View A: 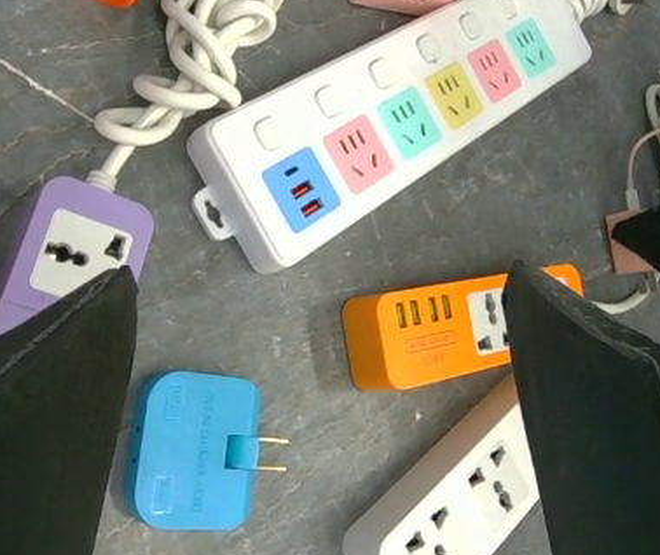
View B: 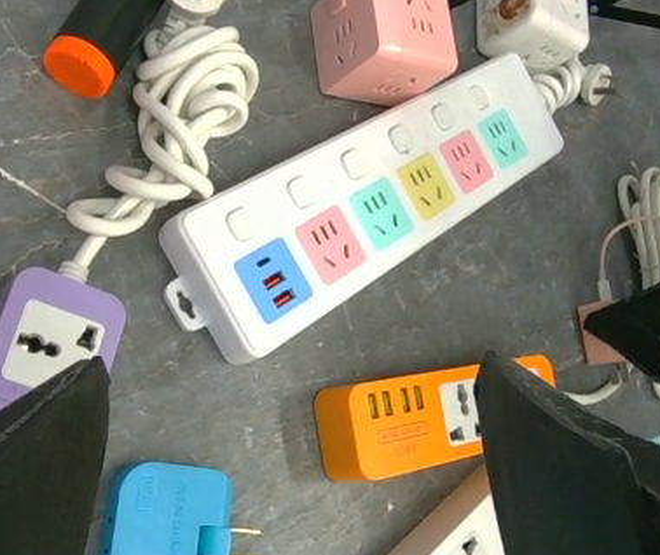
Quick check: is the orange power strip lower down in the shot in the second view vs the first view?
yes
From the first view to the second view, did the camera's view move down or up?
up
